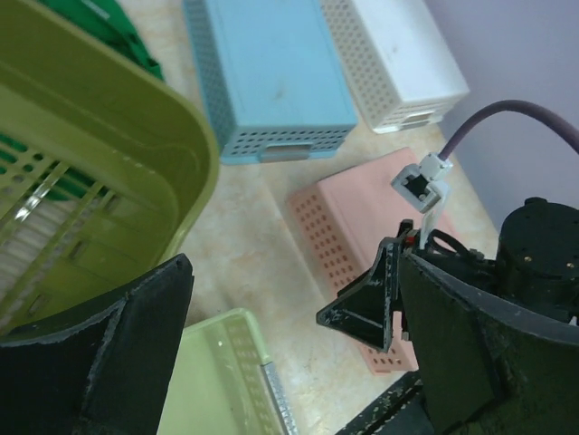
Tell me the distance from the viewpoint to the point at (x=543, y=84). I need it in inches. ~23.7 inches
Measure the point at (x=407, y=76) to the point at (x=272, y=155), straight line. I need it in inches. ~11.0 inches
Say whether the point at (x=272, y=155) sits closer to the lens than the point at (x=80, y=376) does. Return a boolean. false
